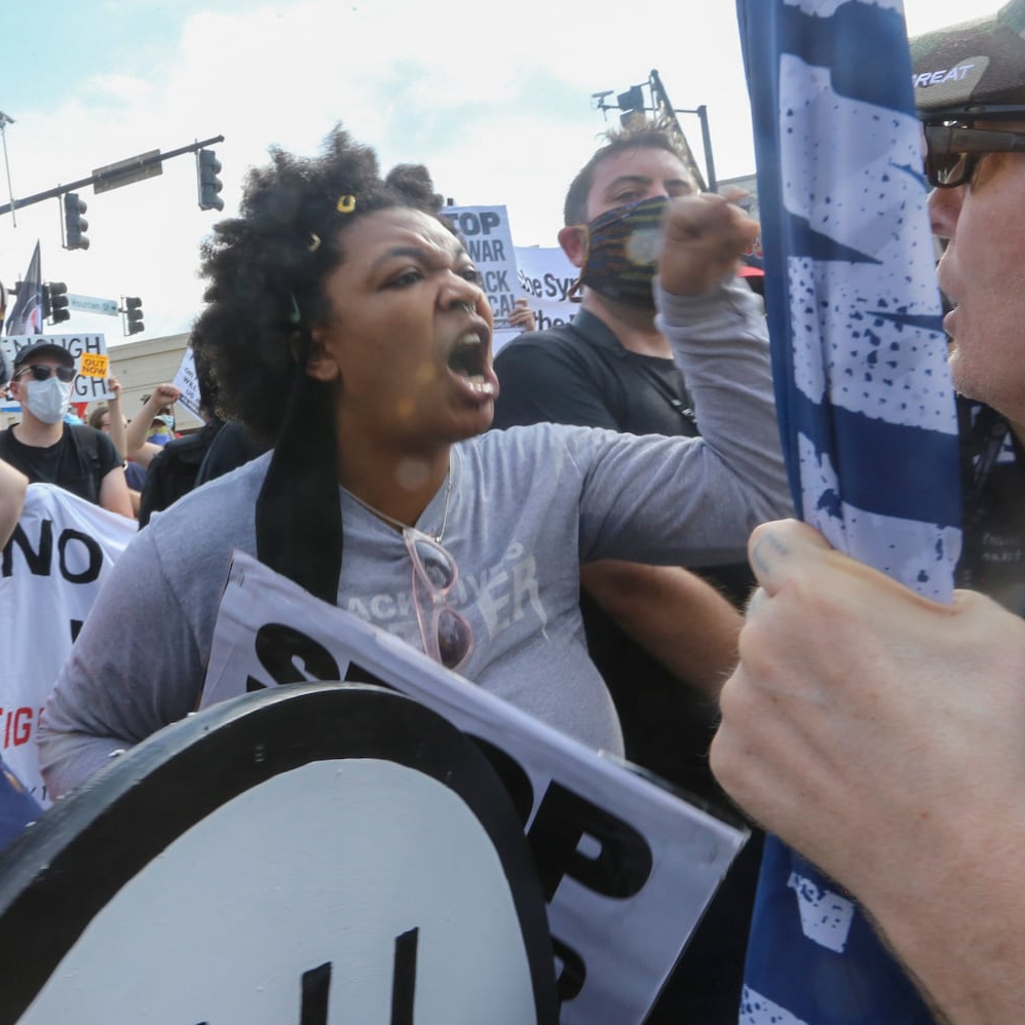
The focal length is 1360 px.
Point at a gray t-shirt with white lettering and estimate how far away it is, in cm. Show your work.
Location: (485, 536)
Edge pixels: (46, 712), (777, 438)
Size in the image = √((777 - 46)² + (712 - 438)²) = 781 px
Physical size ≈ 81.9 cm
Distance from the camera = focal length · physical size / size in the image = 1360 · 81.9 / 781 = 142.6 cm
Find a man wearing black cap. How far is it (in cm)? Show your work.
Location: (57, 435)
Edge pixels: (15, 358), (127, 518)
Size in the image = √((127 - 15)² + (518 - 358)²) = 195 px
Physical size ≈ 52.6 cm
Distance from the camera = focal length · physical size / size in the image = 1360 · 52.6 / 195 = 366.9 cm
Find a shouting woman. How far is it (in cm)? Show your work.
Location: (420, 458)
Edge pixels: (51, 697), (760, 323)
Size in the image = √((760 - 51)² + (697 - 323)²) = 802 px
Physical size ≈ 85.7 cm
Distance from the camera = focal length · physical size / size in the image = 1360 · 85.7 / 802 = 145.3 cm
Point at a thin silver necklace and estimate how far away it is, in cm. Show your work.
Location: (406, 525)
Edge pixels: (369, 510), (450, 500)
Size in the image = √((450 - 369)² + (510 - 500)²) = 82 px
Physical size ≈ 8.6 cm
Distance from the camera = focal length · physical size / size in the image = 1360 · 8.6 / 82 = 142.6 cm
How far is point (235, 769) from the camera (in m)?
0.83
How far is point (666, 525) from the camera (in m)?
1.44
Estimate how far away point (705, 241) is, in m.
1.36
